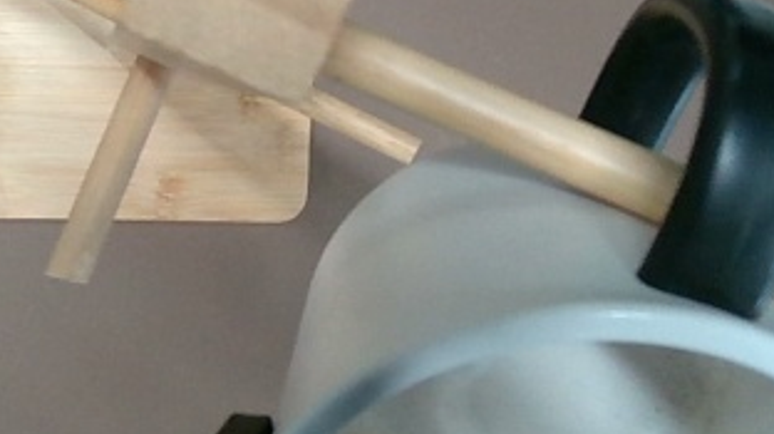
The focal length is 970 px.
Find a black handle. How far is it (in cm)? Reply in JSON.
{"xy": [755, 164], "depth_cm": 10.9}
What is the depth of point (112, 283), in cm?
45.6
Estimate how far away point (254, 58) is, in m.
0.128
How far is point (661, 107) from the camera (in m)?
0.154
